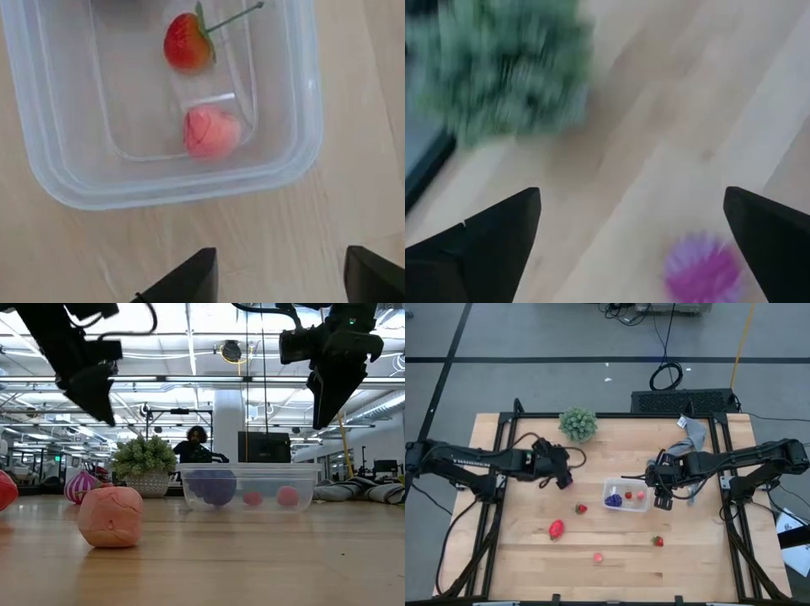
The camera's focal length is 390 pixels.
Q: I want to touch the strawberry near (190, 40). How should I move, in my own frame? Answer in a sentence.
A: The move is 3.6 centimeters to the left, 5.9 centimeters up and 10.7 centimeters forward.
